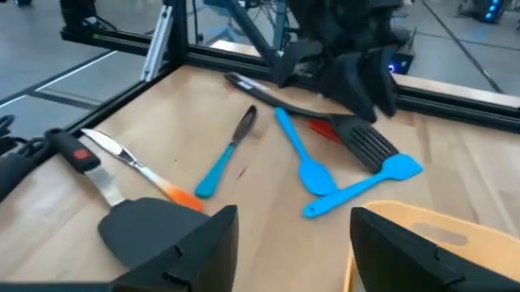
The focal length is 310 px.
If someone meant to list the blue handle @ (206, 188) and the black handle @ (84, 161) from left to right but mistakenly went right to left, which would they name first, the black handle @ (84, 161) or the blue handle @ (206, 188)?
a. the blue handle b. the black handle
a. the blue handle

Which one, the black handle @ (84, 161) or the blue handle @ (206, 188), is not the leftmost of the two?
a. the black handle b. the blue handle
b. the blue handle

